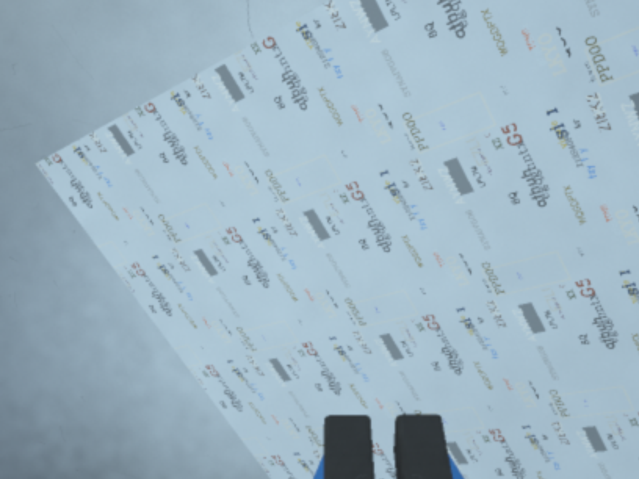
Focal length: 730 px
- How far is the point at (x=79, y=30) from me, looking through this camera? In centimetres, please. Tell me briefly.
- Close to 24.5 centimetres.
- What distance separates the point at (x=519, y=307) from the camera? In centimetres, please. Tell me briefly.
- The camera is 23.5 centimetres from the point at (x=519, y=307).
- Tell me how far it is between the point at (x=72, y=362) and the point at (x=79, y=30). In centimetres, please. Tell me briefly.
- Roughly 17.4 centimetres in a straight line.
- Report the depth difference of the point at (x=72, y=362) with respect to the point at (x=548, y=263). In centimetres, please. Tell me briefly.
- It's 13.4 centimetres farther away.
